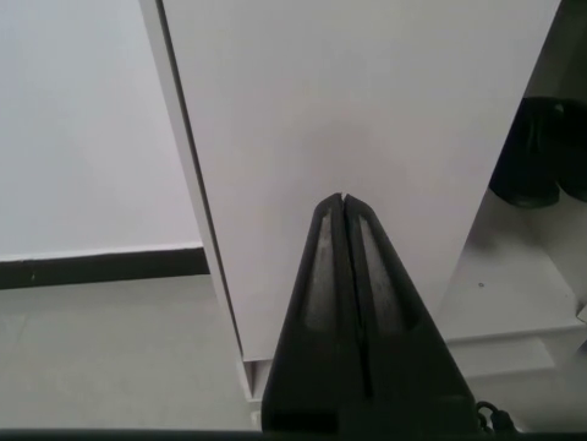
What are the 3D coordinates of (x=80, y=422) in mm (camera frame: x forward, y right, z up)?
(625, -332, -313)

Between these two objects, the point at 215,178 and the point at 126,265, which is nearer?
the point at 215,178

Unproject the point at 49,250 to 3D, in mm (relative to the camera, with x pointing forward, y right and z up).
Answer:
(754, -452, -56)

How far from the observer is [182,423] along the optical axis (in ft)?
2.03

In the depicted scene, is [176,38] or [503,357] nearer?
[176,38]

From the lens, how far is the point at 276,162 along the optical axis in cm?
31.0

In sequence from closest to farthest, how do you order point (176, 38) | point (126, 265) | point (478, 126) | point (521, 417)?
point (176, 38) → point (478, 126) → point (521, 417) → point (126, 265)

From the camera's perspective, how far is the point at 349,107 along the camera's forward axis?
0.934 feet

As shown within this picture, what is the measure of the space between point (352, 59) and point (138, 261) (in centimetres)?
64.5

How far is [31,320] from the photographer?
76.2 cm

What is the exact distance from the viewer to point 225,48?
0.25 m

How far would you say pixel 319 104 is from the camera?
28.0 centimetres

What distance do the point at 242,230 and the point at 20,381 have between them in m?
0.60

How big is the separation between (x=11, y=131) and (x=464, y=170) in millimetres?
620

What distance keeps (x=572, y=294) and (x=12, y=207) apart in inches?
36.35

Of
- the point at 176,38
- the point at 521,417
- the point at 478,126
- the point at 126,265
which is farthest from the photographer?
the point at 126,265

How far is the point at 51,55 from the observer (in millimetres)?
526

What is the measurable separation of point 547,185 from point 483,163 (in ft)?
0.50

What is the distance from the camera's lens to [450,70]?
0.27 m

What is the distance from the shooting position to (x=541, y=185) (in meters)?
0.43

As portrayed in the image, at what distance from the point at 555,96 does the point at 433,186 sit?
1.369 ft

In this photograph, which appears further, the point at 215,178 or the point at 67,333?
the point at 67,333

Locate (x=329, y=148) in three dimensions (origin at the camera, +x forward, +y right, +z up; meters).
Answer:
(0.307, 0.028, 0.055)
